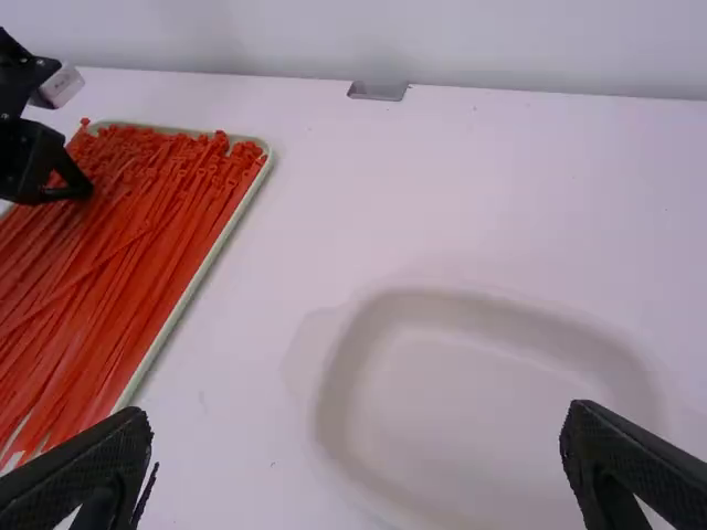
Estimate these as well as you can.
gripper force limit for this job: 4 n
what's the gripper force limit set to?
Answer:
the gripper force limit is set to 4 n.
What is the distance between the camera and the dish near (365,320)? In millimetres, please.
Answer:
290 mm
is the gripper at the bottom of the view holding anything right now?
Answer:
no, its two black fingers are open with nothing between them but the view of the table and a pale dish.
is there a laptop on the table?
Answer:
no, there isn't one
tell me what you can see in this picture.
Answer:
a white table with a tray full of red zip ties on the left, an empty pale dish on the right, black gripper fingers at the bottom and part of another black gripper at the upper left.
